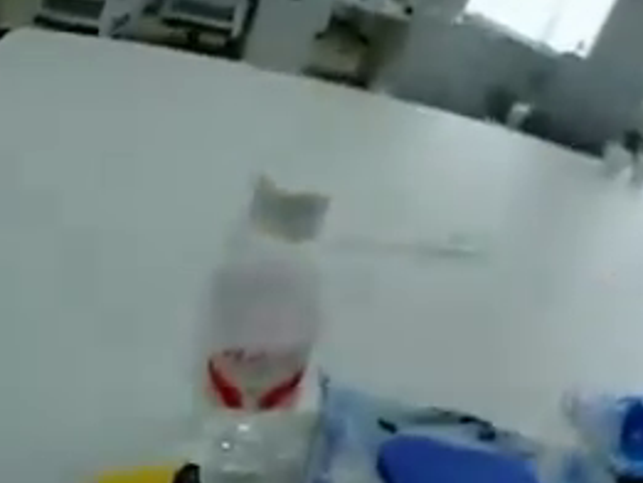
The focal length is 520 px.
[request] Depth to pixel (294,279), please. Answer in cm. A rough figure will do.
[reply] 22
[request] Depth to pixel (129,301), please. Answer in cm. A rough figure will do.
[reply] 37
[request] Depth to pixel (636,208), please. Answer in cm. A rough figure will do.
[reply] 103
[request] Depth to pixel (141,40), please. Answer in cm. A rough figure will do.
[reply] 267
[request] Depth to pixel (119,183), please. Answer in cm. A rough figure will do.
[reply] 50
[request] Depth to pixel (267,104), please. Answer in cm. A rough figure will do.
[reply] 83
